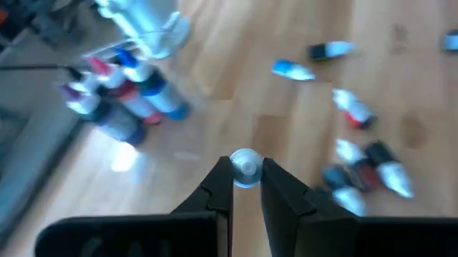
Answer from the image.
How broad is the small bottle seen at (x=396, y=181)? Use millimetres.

Roughly 20 mm

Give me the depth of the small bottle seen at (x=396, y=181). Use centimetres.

Roughly 18 cm

